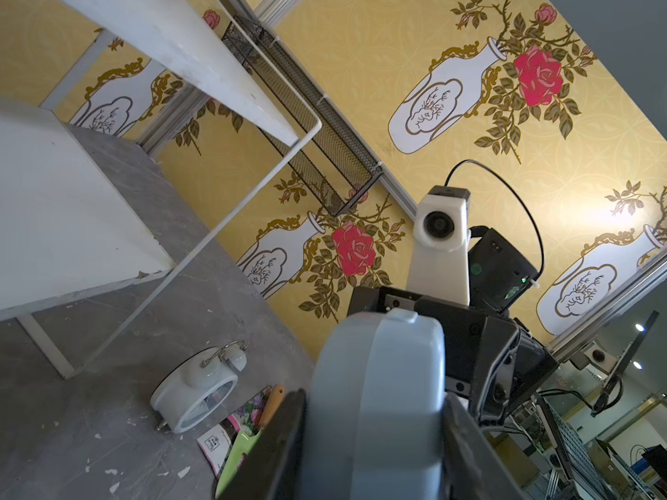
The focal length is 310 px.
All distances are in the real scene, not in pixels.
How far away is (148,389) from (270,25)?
0.770 meters

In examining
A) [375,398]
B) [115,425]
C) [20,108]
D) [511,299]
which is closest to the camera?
[375,398]

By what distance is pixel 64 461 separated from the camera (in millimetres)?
311

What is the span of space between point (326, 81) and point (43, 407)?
2.430ft

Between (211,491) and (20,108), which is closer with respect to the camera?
(20,108)

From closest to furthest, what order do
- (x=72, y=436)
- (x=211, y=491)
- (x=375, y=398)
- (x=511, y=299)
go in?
(x=375, y=398), (x=511, y=299), (x=72, y=436), (x=211, y=491)

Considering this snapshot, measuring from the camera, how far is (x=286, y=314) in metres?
0.836

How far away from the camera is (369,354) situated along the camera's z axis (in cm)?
9.2

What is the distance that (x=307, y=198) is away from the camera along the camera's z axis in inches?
31.66

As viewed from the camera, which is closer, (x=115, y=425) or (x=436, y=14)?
(x=115, y=425)

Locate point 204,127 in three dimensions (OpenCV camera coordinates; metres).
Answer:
(-0.334, -0.305, 0.839)

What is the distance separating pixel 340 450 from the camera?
8.5 centimetres

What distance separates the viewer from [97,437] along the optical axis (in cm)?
34.0

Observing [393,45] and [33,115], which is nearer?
[33,115]

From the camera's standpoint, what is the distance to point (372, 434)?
8.4cm

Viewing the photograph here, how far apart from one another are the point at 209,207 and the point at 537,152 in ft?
2.754

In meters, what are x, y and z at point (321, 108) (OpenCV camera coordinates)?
(-0.024, -0.324, 0.742)

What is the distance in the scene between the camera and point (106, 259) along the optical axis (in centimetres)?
26.7

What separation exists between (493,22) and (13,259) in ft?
2.988

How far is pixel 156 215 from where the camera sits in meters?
0.660

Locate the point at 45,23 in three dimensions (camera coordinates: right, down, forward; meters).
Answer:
(-0.448, -0.334, 0.517)

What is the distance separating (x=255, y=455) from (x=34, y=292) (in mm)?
215

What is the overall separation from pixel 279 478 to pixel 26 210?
27.7cm
